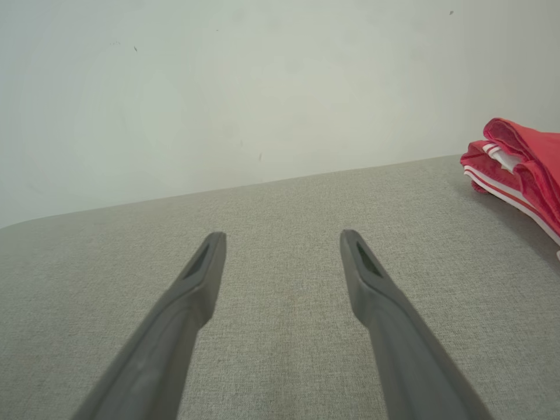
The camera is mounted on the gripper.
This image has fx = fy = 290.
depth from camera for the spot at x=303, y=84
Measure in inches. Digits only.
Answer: 22.4
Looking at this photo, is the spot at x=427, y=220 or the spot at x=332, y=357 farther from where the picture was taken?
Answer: spot at x=427, y=220
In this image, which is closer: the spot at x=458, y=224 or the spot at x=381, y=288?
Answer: spot at x=381, y=288
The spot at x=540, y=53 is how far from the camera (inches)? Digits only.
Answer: 20.0
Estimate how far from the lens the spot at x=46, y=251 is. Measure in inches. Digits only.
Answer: 15.2
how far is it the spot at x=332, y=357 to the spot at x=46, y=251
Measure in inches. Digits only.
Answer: 15.9
